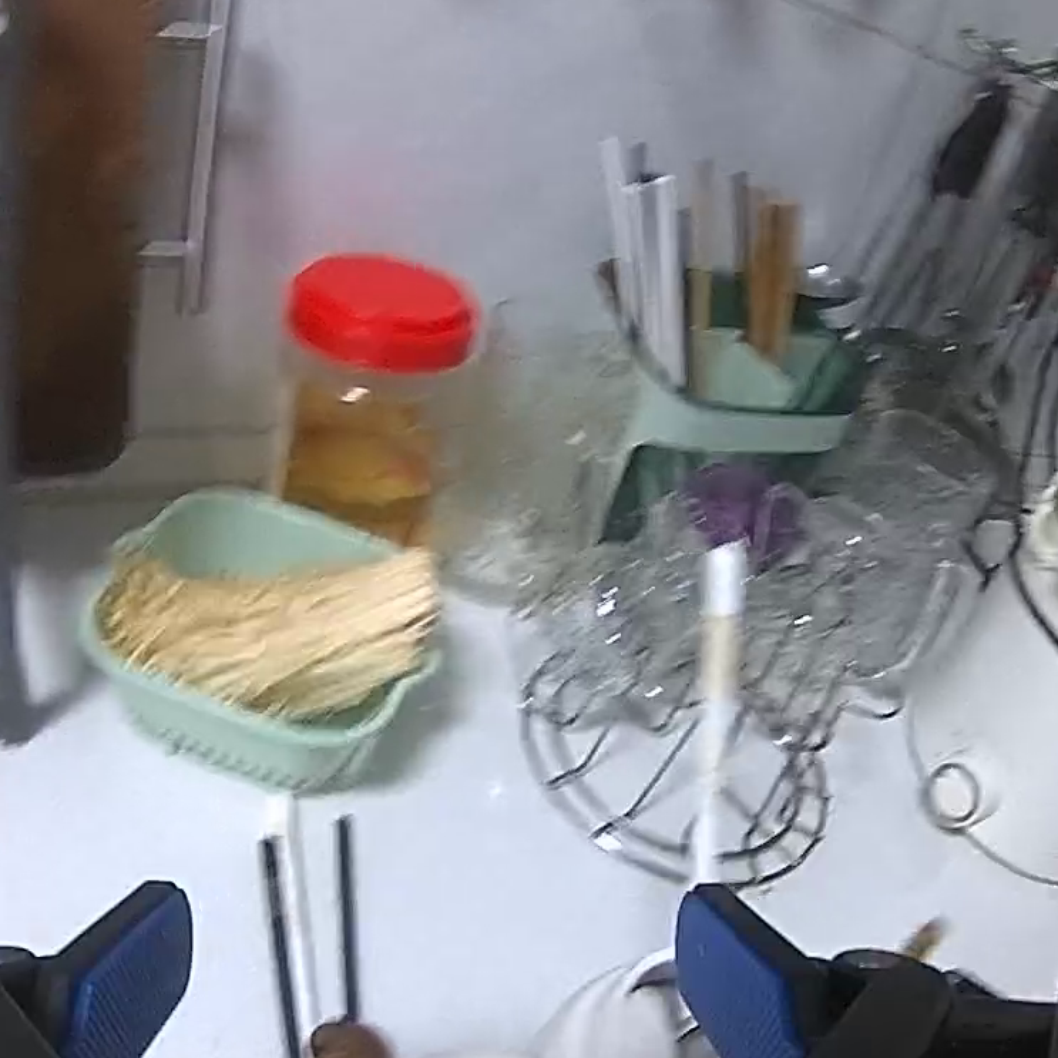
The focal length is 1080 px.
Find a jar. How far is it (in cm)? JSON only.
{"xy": [379, 335], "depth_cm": 46.6}
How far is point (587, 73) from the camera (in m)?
0.498
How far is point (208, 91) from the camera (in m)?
0.403
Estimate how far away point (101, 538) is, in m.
0.558
